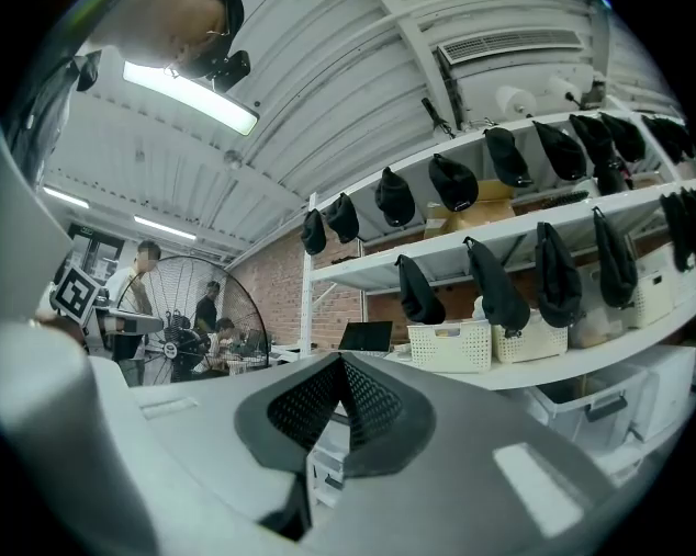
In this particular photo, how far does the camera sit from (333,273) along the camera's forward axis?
74.4 centimetres

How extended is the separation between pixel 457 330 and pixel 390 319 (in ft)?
2.669

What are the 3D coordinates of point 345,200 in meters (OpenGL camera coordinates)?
(-0.012, 0.361, -0.723)

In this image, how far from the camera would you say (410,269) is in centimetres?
50.5

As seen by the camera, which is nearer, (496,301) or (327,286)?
(496,301)

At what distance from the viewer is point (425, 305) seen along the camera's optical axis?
0.455 m

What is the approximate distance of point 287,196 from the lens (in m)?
2.044

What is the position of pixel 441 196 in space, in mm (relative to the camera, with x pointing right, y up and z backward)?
(326, 279, -496)

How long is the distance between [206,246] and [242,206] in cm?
215.2

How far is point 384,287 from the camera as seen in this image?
120.1 centimetres

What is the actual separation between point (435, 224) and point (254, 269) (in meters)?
3.217

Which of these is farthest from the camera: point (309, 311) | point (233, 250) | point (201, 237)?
point (233, 250)

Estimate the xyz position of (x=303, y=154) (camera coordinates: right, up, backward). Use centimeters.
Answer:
(-48.2, 135.6, -152.3)

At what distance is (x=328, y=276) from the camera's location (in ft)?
2.539

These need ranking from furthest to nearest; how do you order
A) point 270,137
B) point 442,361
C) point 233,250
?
1. point 233,250
2. point 270,137
3. point 442,361

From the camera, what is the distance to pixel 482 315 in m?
0.465

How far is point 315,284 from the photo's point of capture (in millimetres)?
1776

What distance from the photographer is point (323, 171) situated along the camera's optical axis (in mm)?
1785

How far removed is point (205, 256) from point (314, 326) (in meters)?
4.330

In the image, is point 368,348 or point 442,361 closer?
point 442,361

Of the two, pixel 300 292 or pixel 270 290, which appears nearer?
pixel 300 292

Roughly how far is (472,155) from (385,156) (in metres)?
1.347

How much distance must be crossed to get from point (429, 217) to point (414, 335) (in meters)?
0.473
